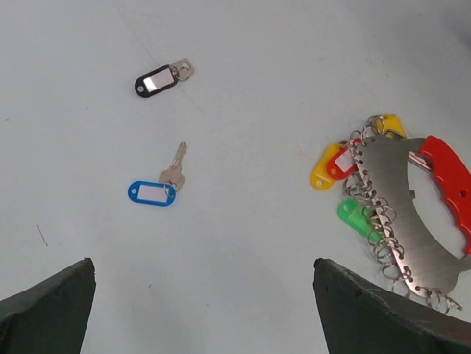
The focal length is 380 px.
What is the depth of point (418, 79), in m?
0.360
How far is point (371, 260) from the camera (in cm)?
32.5
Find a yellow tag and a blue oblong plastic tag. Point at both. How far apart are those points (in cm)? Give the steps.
Yellow tag: at (322, 182), depth ~ 34.7 cm
Blue oblong plastic tag: at (151, 192), depth ~ 36.5 cm
Difference across the image ~ 16.1 cm
Depth difference = 36.5 - 34.7 = 1.8 cm
Straight-line distance = sqrt(difference across the image**2 + depth difference**2) = sqrt(16.1**2 + 1.8**2) = 16.2 cm
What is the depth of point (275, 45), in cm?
39.1
